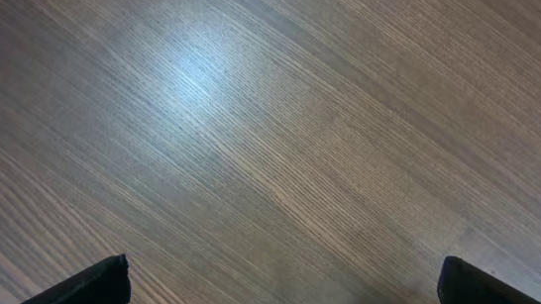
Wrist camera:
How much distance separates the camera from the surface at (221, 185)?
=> About 300 mm from the camera.
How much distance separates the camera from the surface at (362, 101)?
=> About 306 mm from the camera.
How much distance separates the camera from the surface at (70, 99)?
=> About 308 mm from the camera.
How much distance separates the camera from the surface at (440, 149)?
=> About 301 mm from the camera.
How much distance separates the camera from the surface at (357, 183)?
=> About 299 mm from the camera.
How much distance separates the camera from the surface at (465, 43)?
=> About 309 mm from the camera.
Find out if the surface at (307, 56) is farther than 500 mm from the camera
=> No.
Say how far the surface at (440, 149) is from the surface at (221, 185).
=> The distance is about 212 mm.
